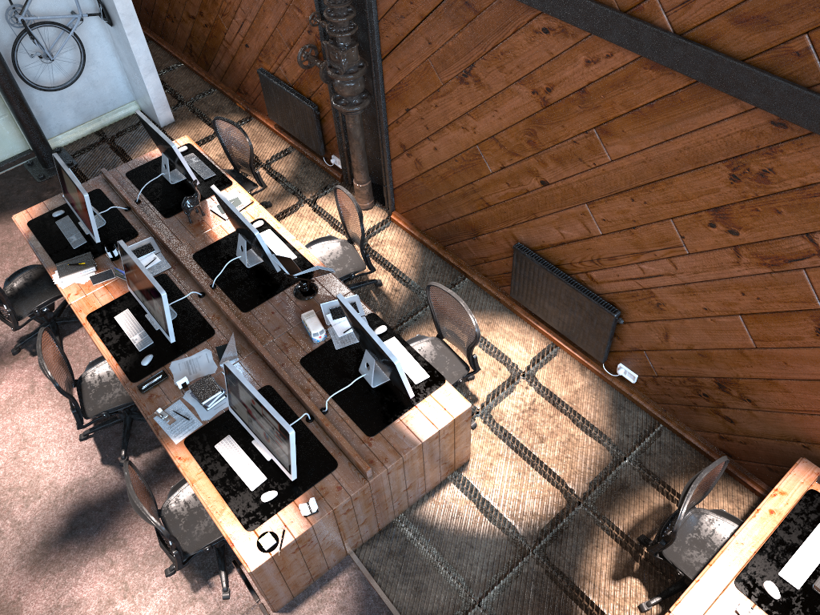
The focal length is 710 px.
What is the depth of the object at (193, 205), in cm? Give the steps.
Endpoints: (197, 186), (190, 223)
Physical size: about 31.8 cm
Apparent size = sqrt((197 - 190)^2 + (223 - 186)^2) = 38 px
Distance from the camera = focal length * physical size / apparent size = 710 * 31.8 / 38 = 594.2 cm
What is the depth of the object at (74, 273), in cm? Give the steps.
Endpoints: (52, 279), (95, 264)
Physical size: about 36.8 cm
Apparent size = sqrt((95 - 52)^2 + (279 - 264)^2) = 46 px
Distance from the camera = focal length * physical size / apparent size = 710 * 36.8 / 46 = 568.0 cm
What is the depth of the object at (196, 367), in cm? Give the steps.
Endpoints: (172, 375), (213, 359)
Physical size: about 31.4 cm
Apparent size = sqrt((213 - 172)^2 + (375 - 359)^2) = 44 px
Distance from the camera = focal length * physical size / apparent size = 710 * 31.4 / 44 = 506.7 cm
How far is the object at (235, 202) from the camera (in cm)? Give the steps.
Endpoints: (209, 208), (252, 202)
Physical size: about 37.9 cm
Apparent size = sqrt((252 - 209)^2 + (208 - 202)^2) = 43 px
Distance from the camera = focal length * physical size / apparent size = 710 * 37.9 / 43 = 625.8 cm
